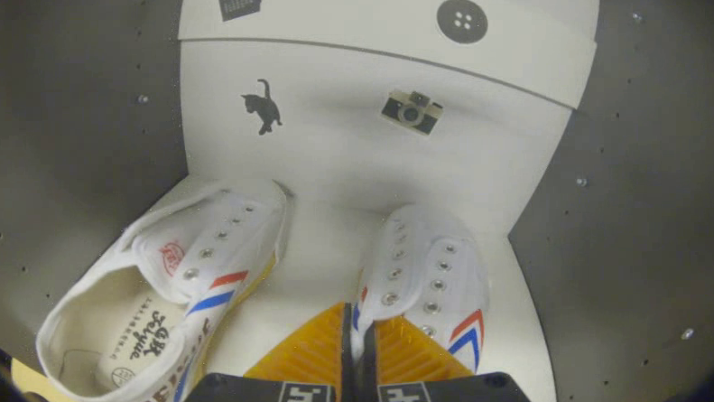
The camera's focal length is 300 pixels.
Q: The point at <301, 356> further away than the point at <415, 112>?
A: Nope
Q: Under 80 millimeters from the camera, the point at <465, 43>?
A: Nope
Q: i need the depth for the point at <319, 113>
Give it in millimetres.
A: The point at <319, 113> sits 210 millimeters from the camera.
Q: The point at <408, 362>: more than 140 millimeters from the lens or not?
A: Nope
